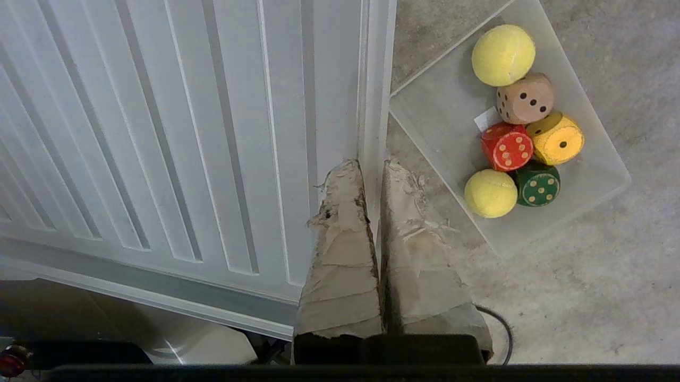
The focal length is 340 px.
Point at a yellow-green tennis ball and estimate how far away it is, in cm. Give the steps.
Position in the image: (503, 52)
Opposite edges: (482, 35), (523, 76)
Size in pixels = √((523 - 482)² + (76 - 35)²) = 58 px
True size ≈ 6.4 cm
Depth = focal length × true size / size in pixels = 340 × 6.4 / 58 = 37.5 cm
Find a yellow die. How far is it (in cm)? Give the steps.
Position in the image: (555, 134)
Opposite edges: (545, 118), (567, 161)
Size in pixels = √((567 - 545)² + (161 - 118)²) = 48 px
True size ≈ 5.8 cm
Depth = focal length × true size / size in pixels = 340 × 5.8 / 48 = 41.1 cm
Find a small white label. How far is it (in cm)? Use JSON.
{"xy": [487, 118], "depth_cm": 45.0}
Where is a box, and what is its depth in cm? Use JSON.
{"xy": [442, 98], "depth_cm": 44.3}
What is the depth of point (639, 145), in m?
0.458
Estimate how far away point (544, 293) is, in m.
0.567
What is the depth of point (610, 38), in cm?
40.6
